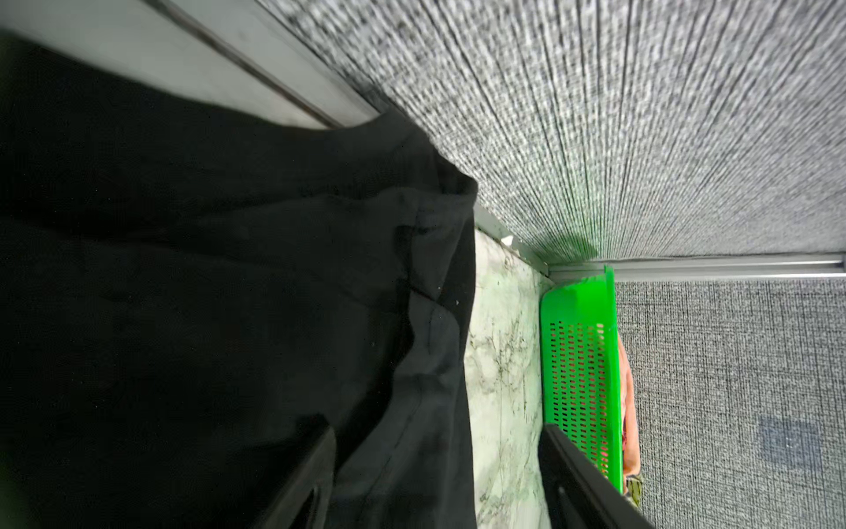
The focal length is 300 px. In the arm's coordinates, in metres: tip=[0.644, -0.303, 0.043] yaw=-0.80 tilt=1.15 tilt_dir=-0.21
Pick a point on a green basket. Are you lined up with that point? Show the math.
Green basket: pixel (580, 351)
Where the gripper would land if lowered vertically: (353, 416)
Offset right in the picture ≈ 0.359 m
Offset up in the picture ≈ -0.032 m, after correcting for the viewing angle (in raw pixels, the point is above the landing spot)
Picture right, in the arm's axes = (cos(yaw), sin(yaw)) = (cos(-0.80), sin(-0.80)) = (0.697, -0.717)
Picture up, in the arm's axes = (-sin(yaw), cos(yaw)) = (0.717, 0.697)
Move = offset right × picture right + offset up × picture up = 0.359 × (0.697, -0.717) + (-0.032) × (0.717, 0.697) = (0.227, -0.280) m
Target = tip + move = (0.644, -0.303) + (0.227, -0.280) = (0.871, -0.583) m
Distance to move = √(0.227² + (-0.280)²) = 0.360 m
Lined up (within 0.02 m)? 0.360 ≥ 0.02, so no
